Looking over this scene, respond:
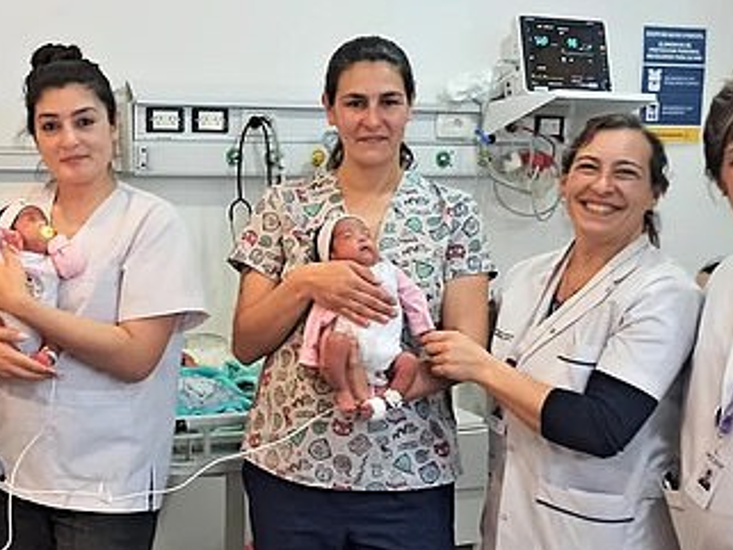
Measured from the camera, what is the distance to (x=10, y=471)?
5.32 ft

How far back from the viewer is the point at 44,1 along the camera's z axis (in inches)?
102

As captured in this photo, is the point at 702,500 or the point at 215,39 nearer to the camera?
the point at 702,500

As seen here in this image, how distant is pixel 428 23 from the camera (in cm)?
303

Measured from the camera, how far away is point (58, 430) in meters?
1.61

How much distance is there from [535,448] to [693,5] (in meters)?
2.17

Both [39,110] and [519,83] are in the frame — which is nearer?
[39,110]

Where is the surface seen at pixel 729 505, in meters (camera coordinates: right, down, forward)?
(0.46, 0.30, 1.42)

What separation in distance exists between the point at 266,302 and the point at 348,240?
0.17 meters

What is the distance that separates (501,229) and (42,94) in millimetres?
1787

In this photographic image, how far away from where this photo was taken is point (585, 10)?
10.6 ft

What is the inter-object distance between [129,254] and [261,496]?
1.50 feet

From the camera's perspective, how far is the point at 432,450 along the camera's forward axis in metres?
1.70

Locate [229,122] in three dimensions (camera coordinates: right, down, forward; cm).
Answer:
(-36, -41, 275)

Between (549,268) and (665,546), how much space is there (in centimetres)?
46

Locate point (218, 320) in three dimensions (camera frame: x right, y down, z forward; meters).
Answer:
(-0.41, 0.13, 2.85)

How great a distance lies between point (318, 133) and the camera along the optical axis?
2857 mm

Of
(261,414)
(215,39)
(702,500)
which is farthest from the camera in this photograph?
(215,39)

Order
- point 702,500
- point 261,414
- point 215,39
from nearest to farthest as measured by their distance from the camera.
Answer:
point 702,500, point 261,414, point 215,39

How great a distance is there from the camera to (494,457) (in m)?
1.74

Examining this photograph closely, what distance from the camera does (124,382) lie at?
1628 millimetres

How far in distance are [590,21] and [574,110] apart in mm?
273
